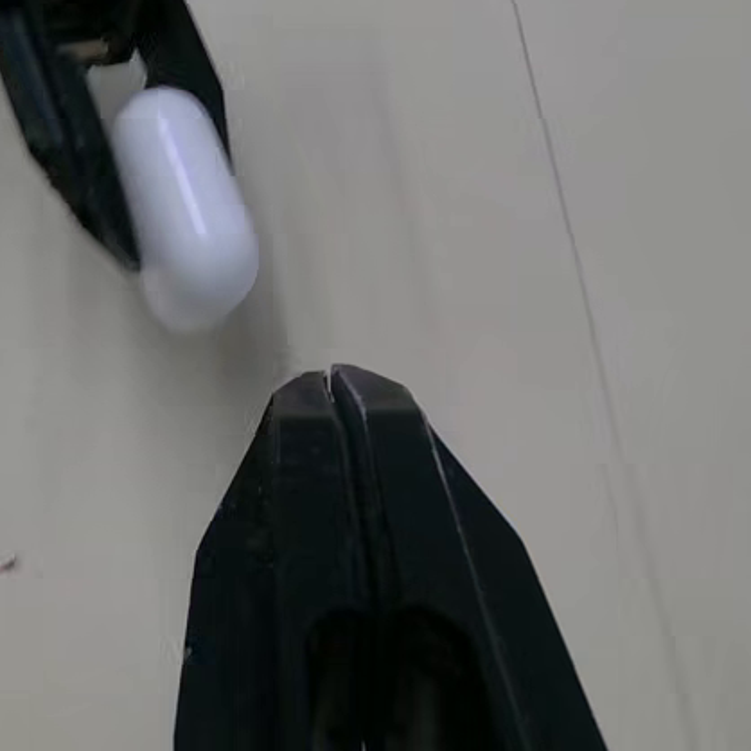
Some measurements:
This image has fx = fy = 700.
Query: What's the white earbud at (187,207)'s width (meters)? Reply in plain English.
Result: The white earbud at (187,207) has a width of 0.024 meters.
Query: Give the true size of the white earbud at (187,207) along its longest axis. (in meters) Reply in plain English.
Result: The estimated length of the white earbud at (187,207) is 0.053 meters.
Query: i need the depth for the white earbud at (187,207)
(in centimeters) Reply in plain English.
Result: In camera coordinates, the white earbud at (187,207) has a depth of 14.2 centimeters.
